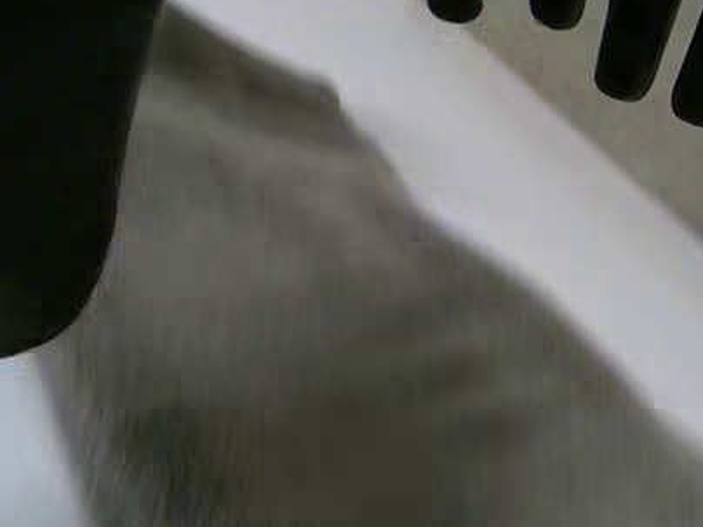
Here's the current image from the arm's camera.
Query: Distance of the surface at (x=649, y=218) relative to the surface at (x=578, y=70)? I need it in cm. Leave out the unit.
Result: 22.7
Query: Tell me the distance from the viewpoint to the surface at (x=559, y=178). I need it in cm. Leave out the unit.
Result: 59.6
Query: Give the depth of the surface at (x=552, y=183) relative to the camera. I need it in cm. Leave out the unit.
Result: 57.5
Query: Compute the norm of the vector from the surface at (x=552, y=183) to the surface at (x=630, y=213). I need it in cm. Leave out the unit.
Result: 10.1
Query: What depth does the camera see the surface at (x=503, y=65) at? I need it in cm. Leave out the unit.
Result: 84.3
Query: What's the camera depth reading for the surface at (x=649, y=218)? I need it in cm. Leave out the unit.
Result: 63.1
